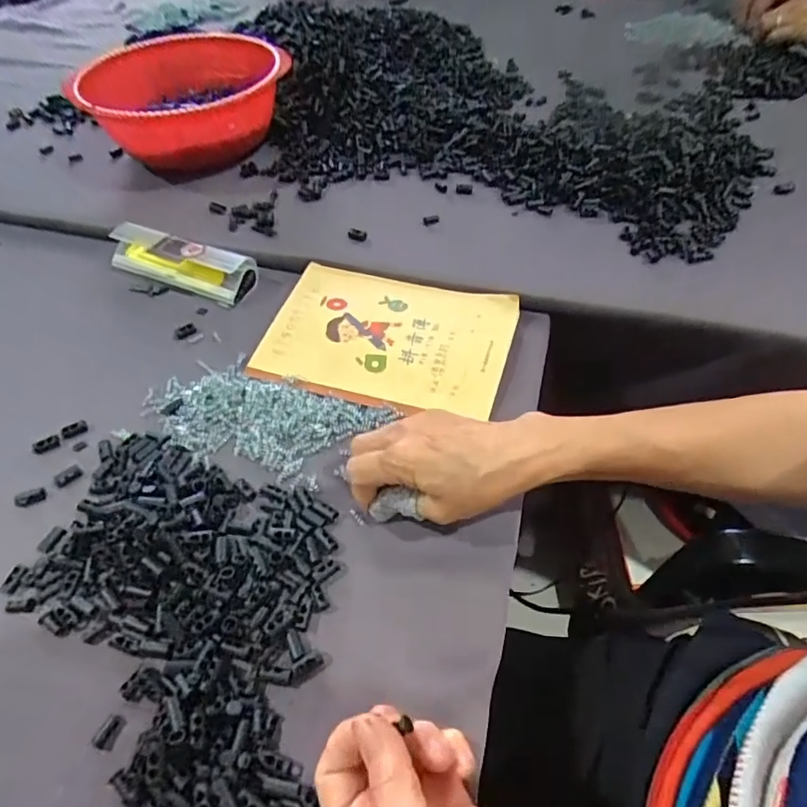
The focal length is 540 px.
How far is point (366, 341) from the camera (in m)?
0.46
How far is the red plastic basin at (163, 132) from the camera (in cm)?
64.0
